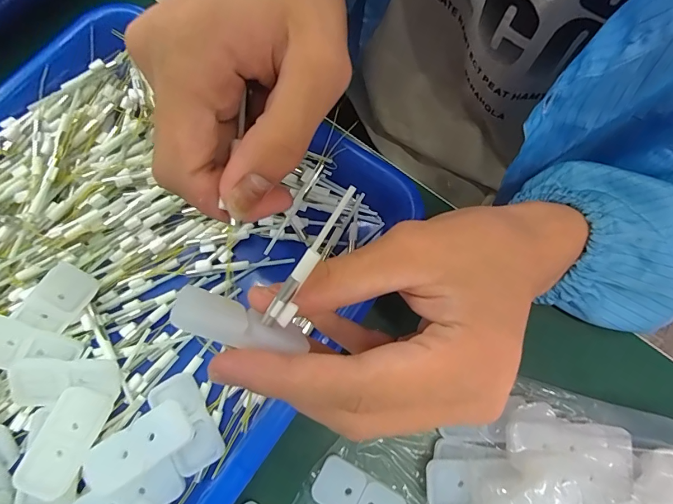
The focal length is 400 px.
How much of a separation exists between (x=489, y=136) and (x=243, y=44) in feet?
0.86

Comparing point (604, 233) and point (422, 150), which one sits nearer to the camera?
point (604, 233)

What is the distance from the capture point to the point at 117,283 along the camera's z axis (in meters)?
0.23

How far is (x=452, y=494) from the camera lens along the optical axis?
19.4 cm

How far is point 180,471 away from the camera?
0.649 ft

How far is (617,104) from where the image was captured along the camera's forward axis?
0.681 feet

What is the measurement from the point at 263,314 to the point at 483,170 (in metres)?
0.28

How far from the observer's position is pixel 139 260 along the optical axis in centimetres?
23.8

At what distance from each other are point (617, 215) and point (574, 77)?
70 mm

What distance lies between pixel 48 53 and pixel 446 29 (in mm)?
262

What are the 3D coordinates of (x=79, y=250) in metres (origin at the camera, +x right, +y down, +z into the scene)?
(-0.141, -0.001, 0.230)

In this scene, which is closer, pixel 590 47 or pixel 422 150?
pixel 590 47

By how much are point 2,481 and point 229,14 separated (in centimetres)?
23.3

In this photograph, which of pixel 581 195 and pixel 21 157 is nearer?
pixel 581 195

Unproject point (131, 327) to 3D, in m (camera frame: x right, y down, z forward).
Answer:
(-0.112, 0.042, 0.227)

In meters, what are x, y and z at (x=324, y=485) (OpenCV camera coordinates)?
(-0.006, 0.119, 0.203)

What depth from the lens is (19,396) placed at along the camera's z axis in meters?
0.20

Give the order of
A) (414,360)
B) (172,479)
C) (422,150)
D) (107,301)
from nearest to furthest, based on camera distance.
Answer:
(414,360)
(172,479)
(107,301)
(422,150)

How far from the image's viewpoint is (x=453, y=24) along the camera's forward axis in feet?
0.95

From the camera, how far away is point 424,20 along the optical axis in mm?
304

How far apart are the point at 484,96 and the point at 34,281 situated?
31.1 cm

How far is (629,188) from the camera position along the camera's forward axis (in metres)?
0.22

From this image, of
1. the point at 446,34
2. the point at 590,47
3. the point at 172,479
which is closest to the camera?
the point at 590,47
